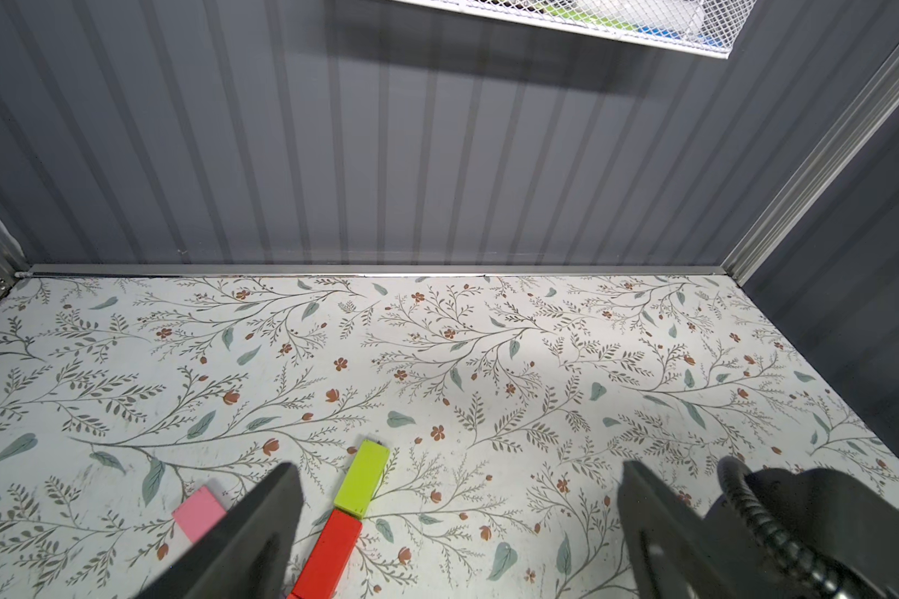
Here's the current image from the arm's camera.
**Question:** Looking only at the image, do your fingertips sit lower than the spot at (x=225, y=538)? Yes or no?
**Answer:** No.

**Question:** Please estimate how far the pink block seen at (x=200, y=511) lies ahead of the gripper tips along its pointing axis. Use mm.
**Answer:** Close to 131 millimetres.

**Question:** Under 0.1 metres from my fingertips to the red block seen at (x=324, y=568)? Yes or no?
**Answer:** No

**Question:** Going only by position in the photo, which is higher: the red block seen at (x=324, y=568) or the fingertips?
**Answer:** In the photo, the fingertips appear higher than the red block seen at (x=324, y=568).

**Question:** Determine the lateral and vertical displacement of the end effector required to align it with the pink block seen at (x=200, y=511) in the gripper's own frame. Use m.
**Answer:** To center the pink block seen at (x=200, y=511) on the tool axis, the gripper moves 0.220 metres left and 0.227 metres down.

